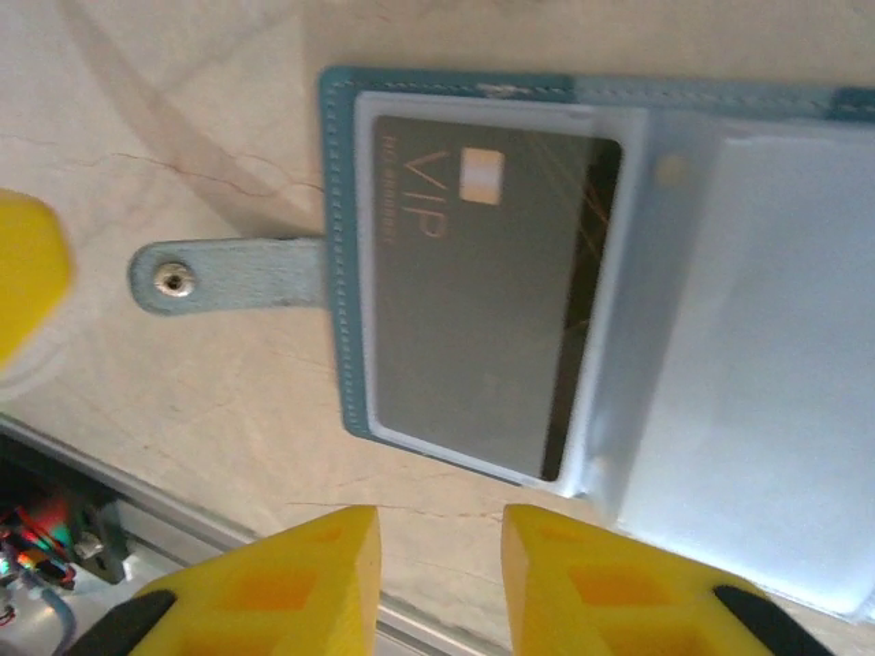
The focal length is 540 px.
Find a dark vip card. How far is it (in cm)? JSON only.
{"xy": [479, 204], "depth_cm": 11.5}
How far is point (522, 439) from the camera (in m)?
0.135
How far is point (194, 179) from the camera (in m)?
0.155
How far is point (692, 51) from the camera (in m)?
0.095
